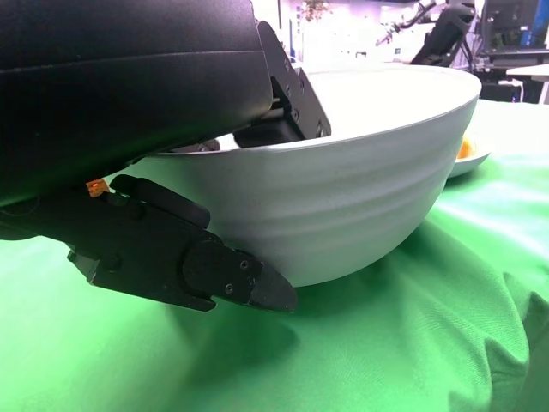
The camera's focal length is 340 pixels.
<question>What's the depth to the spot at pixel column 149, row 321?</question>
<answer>0.171 m.</answer>
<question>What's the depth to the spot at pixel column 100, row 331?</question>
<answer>0.167 m.</answer>
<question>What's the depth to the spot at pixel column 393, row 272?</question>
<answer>0.198 m.</answer>
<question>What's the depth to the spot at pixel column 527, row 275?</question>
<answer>0.187 m.</answer>
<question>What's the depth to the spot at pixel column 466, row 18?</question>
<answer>1.812 m.</answer>
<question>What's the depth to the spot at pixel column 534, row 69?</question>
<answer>1.492 m.</answer>
